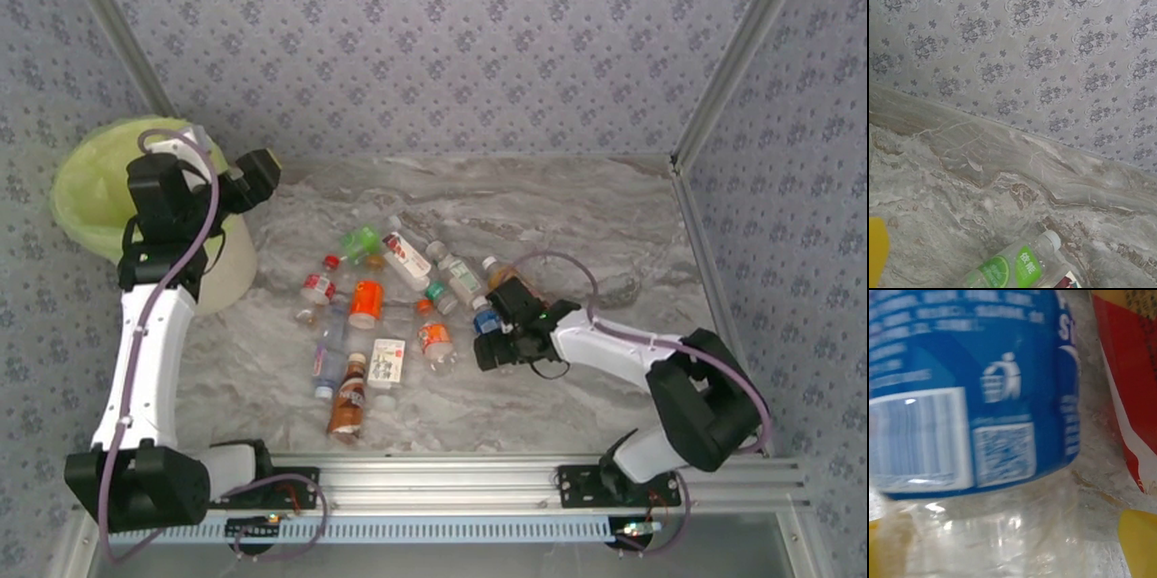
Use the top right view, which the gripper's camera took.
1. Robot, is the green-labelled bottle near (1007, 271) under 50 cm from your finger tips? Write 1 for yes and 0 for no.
1
